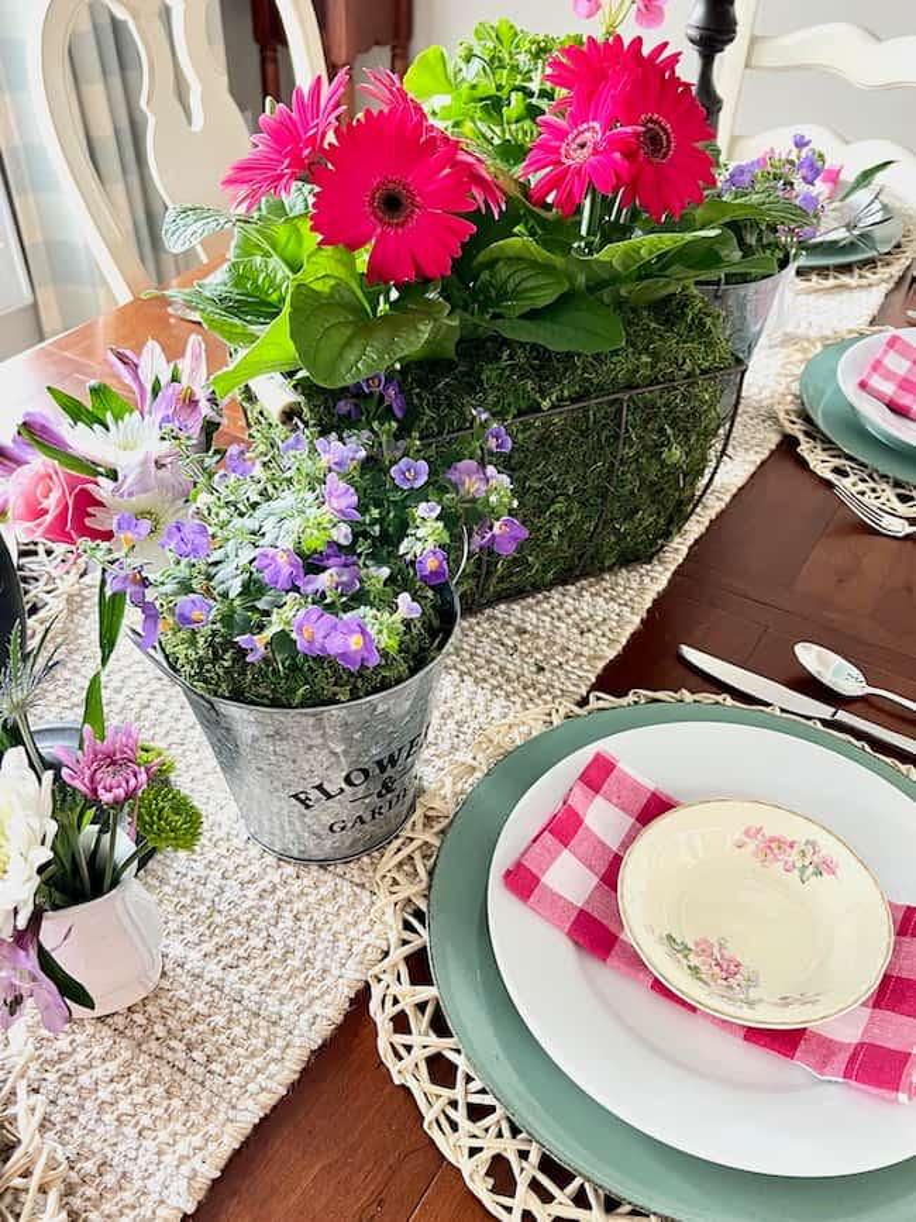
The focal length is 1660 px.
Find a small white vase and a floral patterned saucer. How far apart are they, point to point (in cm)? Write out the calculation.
Small white vase: at (109, 946), depth ≈ 88.2 cm
Floral patterned saucer: at (756, 914), depth ≈ 93.5 cm
Offset across the image ≈ 35.3 cm
Depth offset = 93.5 - 88.2 = 5.3 cm
Total distance = √(offset across the image² + depth offset²) = √(35.3² + 5.3²) = 35.7 cm
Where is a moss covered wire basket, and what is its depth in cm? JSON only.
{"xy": [584, 439], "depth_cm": 110.4}
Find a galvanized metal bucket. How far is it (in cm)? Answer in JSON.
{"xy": [323, 763], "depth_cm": 90.9}
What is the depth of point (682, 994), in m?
0.86
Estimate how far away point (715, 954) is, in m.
0.92
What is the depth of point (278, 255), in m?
1.04
